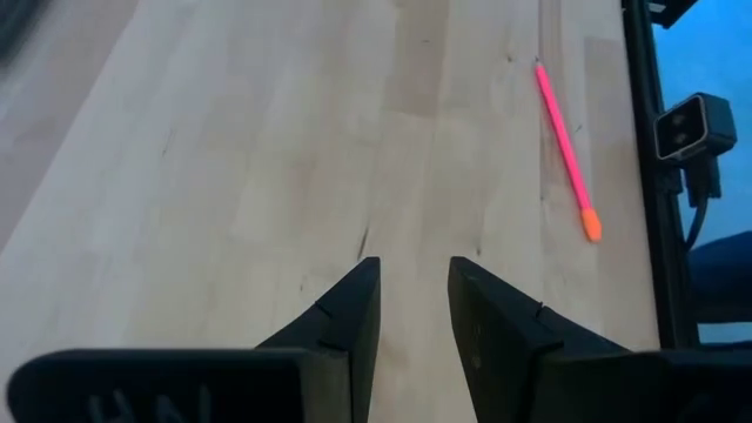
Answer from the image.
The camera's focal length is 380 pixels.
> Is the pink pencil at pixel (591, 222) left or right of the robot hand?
right
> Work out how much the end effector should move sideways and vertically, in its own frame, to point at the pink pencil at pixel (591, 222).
right by 0.162 metres and down by 0.055 metres
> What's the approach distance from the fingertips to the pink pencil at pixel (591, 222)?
0.192 metres
